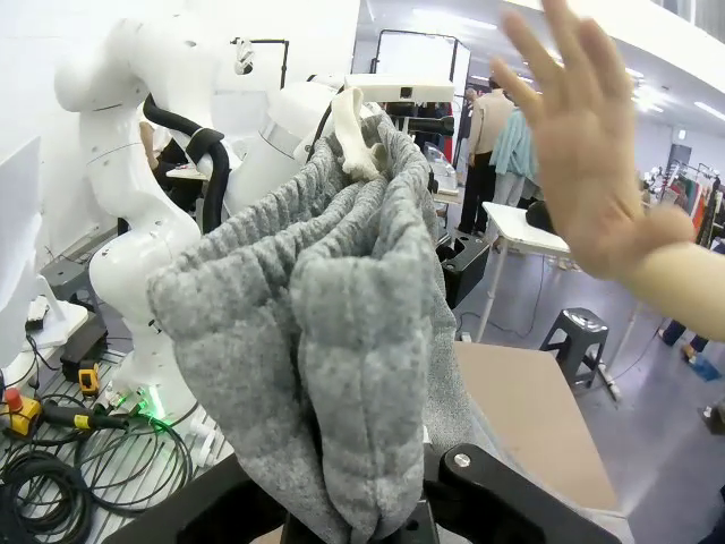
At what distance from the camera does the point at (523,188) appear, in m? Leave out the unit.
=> 3.991
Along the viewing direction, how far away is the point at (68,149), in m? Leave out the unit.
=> 2.474
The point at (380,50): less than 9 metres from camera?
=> Yes.
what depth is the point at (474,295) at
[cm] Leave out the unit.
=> 312.8
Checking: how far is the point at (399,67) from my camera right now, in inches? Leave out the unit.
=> 168.5
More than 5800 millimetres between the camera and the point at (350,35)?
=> No.
